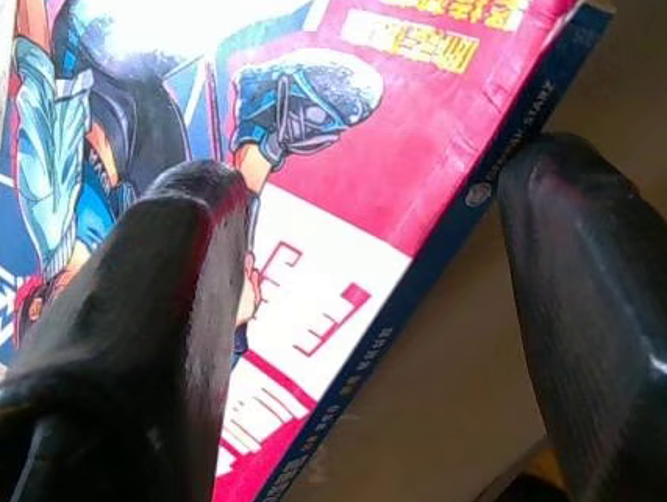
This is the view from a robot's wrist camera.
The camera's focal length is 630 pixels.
> Point 8,71 is less than 30 centimetres from camera, true? (yes/no)
yes
> Depth reading at point 394,285 (cm)?
11.0 centimetres
> how much farther is point 416,152 compared to point 622,175
Give it in cm.
2.6 centimetres
> Could you estimate how far point 264,462 is from the camera (cm)?
13.5 centimetres
> What's the depth to point 161,133 (cm)?
15.2 centimetres
